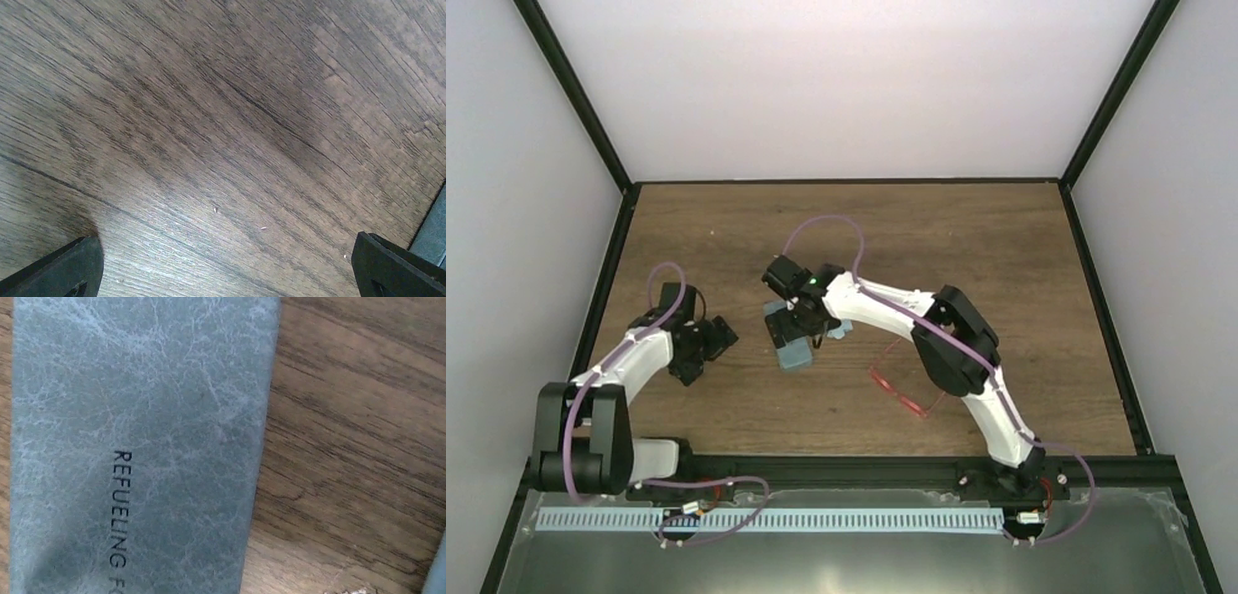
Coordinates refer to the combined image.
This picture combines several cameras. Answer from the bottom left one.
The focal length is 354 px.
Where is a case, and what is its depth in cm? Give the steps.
Pixel: (138, 472)
Endpoints: (11, 488), (254, 491)
Apparent size = sqrt((254 - 11)^2 + (491 - 488)^2) = 243 px
Physical size ≈ 6.4 cm
Distance = focal length * physical size / apparent size = 354 * 6.4 / 243 = 9.3 cm
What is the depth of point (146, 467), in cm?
8.7
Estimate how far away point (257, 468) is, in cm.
8.5
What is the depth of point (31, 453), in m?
0.09
